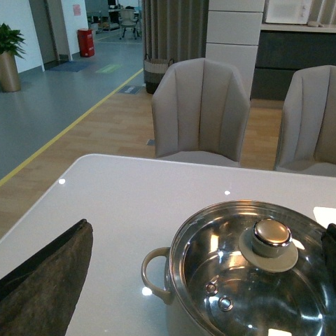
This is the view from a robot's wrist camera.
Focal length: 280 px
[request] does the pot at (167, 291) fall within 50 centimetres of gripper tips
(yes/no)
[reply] Yes
